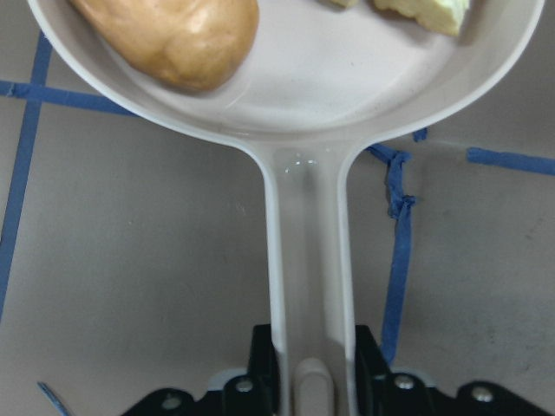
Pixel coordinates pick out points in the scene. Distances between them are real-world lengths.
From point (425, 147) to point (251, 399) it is 18.7 cm.
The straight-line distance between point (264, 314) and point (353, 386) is 10.7 cm.
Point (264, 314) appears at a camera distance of 23.8 cm.
